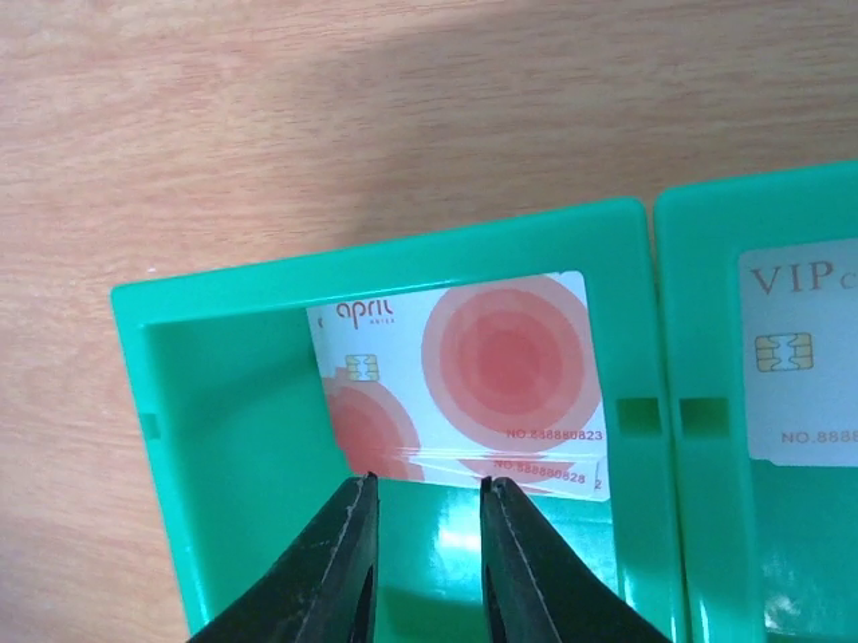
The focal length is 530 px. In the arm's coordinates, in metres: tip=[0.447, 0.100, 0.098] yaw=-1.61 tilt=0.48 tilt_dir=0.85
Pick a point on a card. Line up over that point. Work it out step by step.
Card: at (799, 288)
Spot straight below the gripper: (512, 402)
Error right in the picture ~ 0.067 m
Error up in the picture ~ 0.037 m
Picture right, in the arm's axes = (cos(yaw), sin(yaw)) = (cos(-1.61), sin(-1.61)) = (-0.039, -0.999)
Picture up, in the arm's axes = (-sin(yaw), cos(yaw)) = (0.999, -0.039)
Move = error right * picture right + error up * picture up = 0.067 * (-0.039, -0.999) + 0.037 * (0.999, -0.039) = (0.034, -0.068) m
Goal = tip + move = (0.447, 0.100) + (0.034, -0.068) = (0.481, 0.032) m
Length of the move = sqrt(0.034**2 + (-0.068)**2) = 0.076 m
Lined up to begin with (within 0.02 m)? 0.076 >= 0.02, so no
